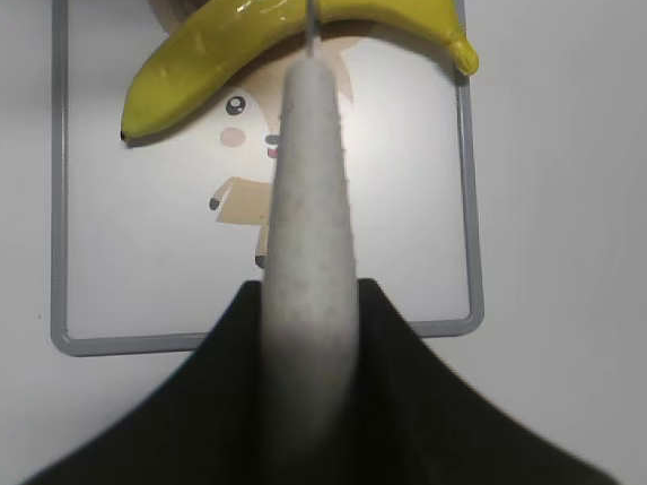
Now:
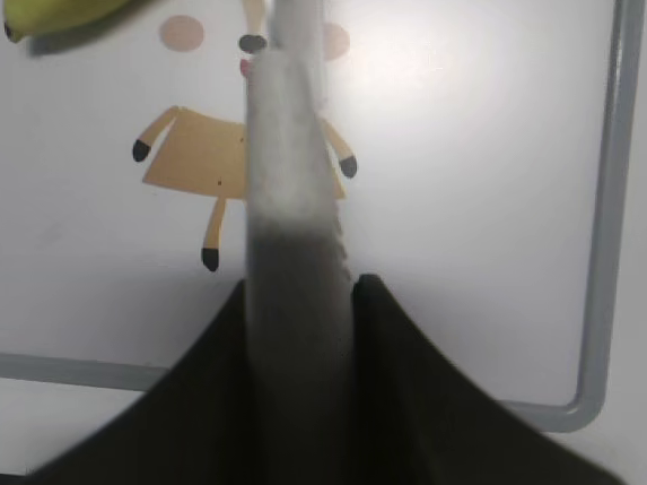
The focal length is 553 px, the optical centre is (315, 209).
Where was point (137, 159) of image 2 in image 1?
[212, 209]
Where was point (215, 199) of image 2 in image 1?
[259, 226]
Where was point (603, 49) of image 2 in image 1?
[454, 129]
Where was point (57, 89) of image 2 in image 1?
[160, 174]
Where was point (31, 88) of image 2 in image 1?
[144, 174]
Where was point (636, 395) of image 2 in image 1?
[499, 308]
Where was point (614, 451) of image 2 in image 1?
[494, 342]
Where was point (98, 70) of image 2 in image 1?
[185, 161]
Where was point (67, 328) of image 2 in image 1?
[174, 315]
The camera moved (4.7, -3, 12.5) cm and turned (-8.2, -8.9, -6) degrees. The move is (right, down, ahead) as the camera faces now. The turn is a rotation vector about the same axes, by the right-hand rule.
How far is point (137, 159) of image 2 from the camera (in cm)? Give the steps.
Match in image 1: (212, 209)
Lens distortion: small
Corrected for the turn = (212, 209) rotated by (8.2, 8.9, 6) degrees = (303, 124)
Shift in x = 303 - 137 = 166 px
Pixels from centre = 303 - 315 = -12 px
Depth = (focal length × move right - pixels from centre × move ahead) / shift = (553 × 4.7 - (-12) × 12.5) / 166 = (2599.1 - (-150)) / 166 = 2749.1 / 166 = 16.6 cm
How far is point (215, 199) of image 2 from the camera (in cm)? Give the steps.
Match in image 1: (259, 226)
Lens distortion: small
Corrected for the turn = (259, 226) rotated by (8.2, 8.9, 6) degrees = (348, 145)
Shift in x = 348 - 215 = 133 px
Pixels from centre = 348 - 315 = 33 px
Depth = (focal length × move right - pixels from centre × move ahead) / shift = (553 × 4.7 - 33 × 12.5) / 133 = (2599.1 - 412.5) / 133 = 2186.6 / 133 = 16.4 cm
